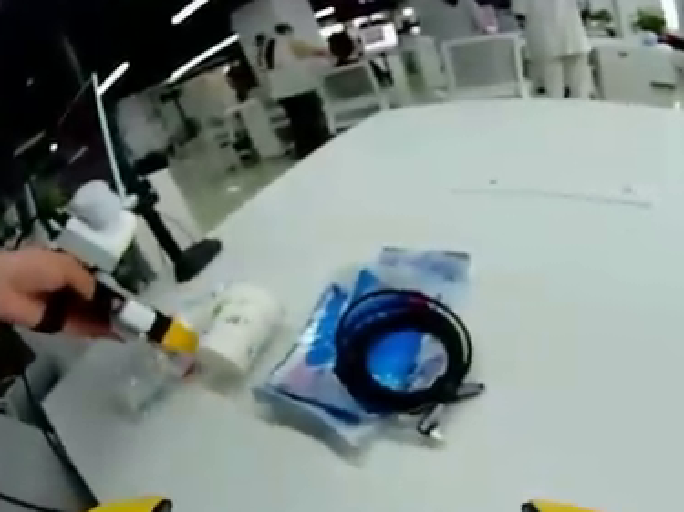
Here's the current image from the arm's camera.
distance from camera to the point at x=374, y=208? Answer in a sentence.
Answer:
The distance from the camera to the point at x=374, y=208 is 57.3 cm.
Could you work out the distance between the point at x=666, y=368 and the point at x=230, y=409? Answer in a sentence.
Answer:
A string stretched from the point at x=666, y=368 to the point at x=230, y=409 would measure 37.3 cm.
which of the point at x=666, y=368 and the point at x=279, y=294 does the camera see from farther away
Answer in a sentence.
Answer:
Seen from the camera, of the point at x=666, y=368 and the point at x=279, y=294 the further one is the point at x=279, y=294.
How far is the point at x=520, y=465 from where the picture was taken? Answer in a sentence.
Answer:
In camera coordinates, the point at x=520, y=465 has a depth of 19.7 cm.
